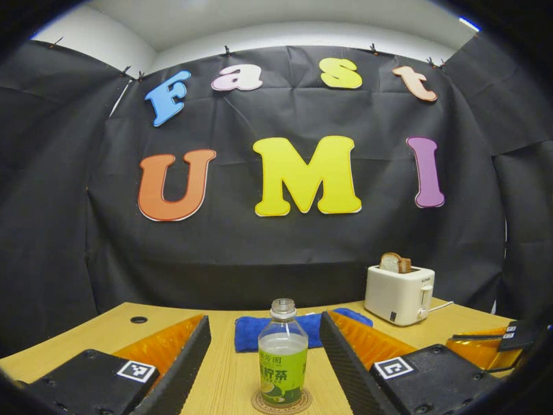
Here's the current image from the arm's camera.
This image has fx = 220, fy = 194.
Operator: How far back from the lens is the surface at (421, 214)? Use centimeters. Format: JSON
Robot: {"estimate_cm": 59.0}
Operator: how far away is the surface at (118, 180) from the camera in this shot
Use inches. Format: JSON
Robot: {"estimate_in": 23.9}
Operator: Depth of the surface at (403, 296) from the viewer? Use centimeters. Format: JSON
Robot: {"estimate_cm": 39.0}
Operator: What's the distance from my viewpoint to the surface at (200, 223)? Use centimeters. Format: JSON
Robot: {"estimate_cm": 58.2}
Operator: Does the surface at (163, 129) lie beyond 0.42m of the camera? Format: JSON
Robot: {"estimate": true}
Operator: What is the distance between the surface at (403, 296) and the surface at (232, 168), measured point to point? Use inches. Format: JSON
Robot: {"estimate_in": 23.4}
